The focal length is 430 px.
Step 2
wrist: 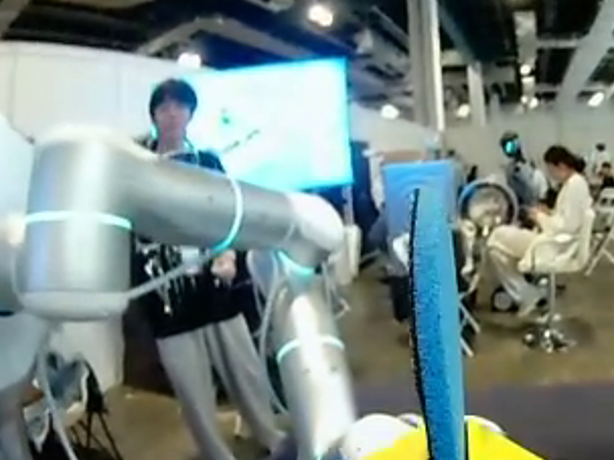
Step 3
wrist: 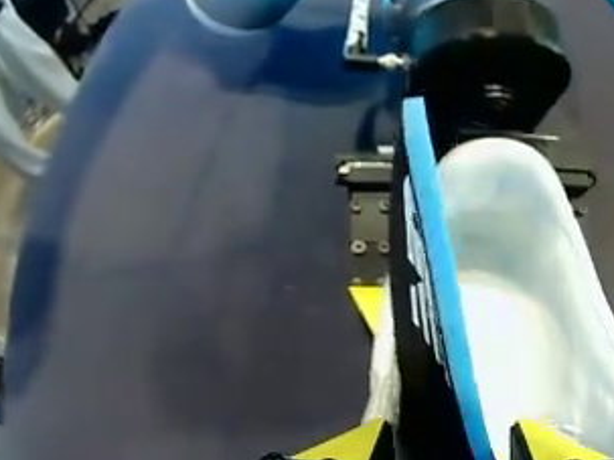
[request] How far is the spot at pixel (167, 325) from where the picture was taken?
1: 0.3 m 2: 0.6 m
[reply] 1
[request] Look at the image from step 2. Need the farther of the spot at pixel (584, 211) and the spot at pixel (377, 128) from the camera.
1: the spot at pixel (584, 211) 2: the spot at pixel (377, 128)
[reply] 2
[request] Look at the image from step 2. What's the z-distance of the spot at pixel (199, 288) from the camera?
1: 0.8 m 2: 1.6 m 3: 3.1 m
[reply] 2
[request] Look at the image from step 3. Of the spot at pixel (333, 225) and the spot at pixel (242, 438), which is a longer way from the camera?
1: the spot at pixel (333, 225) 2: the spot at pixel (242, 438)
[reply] 1
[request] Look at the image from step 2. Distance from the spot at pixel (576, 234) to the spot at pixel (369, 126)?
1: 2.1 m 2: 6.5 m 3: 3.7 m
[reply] 3
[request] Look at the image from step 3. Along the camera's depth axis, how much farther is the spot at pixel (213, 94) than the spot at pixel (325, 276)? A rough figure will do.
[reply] 0.1 m
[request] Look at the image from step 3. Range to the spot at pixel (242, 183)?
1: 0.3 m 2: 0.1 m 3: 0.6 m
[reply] 1
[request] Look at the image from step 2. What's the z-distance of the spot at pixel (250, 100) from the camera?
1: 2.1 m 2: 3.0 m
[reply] 1
